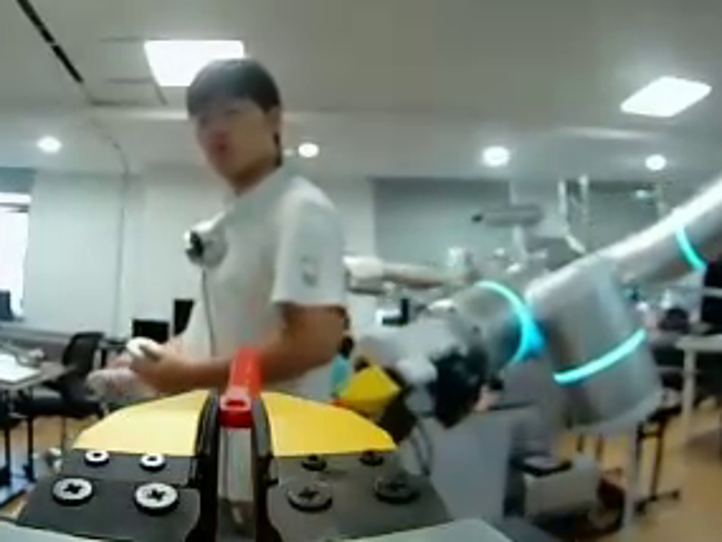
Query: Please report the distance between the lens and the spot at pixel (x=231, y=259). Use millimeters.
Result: 1007 millimeters.
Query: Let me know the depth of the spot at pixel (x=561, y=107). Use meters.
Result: 4.319 meters.
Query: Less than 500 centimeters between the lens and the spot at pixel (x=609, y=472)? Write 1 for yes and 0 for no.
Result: 1
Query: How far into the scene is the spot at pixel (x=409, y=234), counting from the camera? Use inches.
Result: 216.0 inches.
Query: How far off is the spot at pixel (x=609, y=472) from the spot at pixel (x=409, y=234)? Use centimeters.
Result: 320.4 centimeters.
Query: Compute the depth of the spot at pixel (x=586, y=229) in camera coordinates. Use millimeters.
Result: 5678 millimeters.
